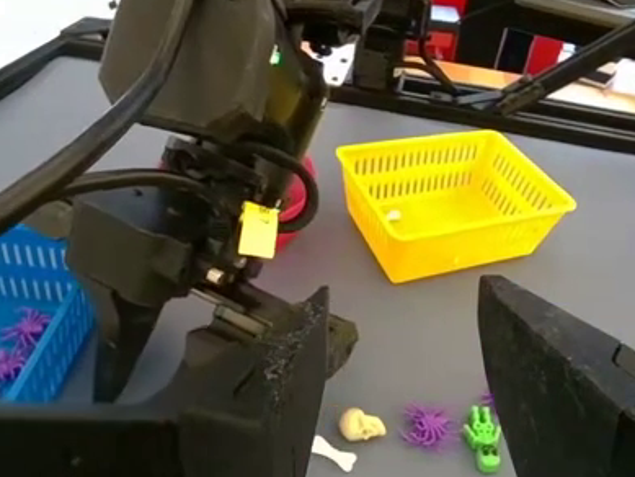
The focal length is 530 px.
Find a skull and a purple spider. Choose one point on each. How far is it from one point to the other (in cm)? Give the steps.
Skull: pixel (363, 425), depth ~ 28.1 cm
Purple spider: pixel (428, 425), depth ~ 28.9 cm
Offset across the image ~ 3.6 cm
Depth offset = 28.9 - 28.1 = 0.8 cm
Straight-line distance = sqrt(offset across the image**2 + depth offset**2) = sqrt(3.6**2 + 0.8**2) = 3.7 cm
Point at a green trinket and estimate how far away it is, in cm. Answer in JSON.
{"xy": [485, 436], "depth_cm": 28.4}
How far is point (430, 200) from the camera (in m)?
0.461
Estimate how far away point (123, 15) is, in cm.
18.7
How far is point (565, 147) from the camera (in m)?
0.559
